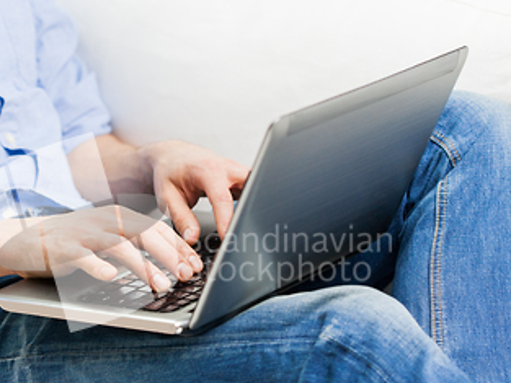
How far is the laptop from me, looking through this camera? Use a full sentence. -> Seen from the camera, the laptop lies at a depth of 81.0 cm.
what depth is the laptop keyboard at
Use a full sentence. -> Measured from the camera, the laptop keyboard is 87.3 cm away.
